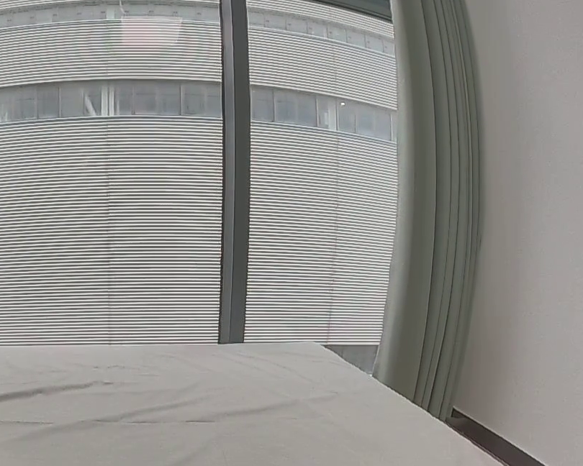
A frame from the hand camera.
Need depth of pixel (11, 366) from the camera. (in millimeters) About 878 mm.
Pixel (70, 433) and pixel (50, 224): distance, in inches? About 39.6 in apart.
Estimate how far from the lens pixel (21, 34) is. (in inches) Approximately 50.8 in.
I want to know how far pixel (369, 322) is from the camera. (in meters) 1.750 m, roughly.
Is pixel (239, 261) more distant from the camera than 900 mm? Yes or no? yes
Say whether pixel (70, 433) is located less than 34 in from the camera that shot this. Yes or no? yes
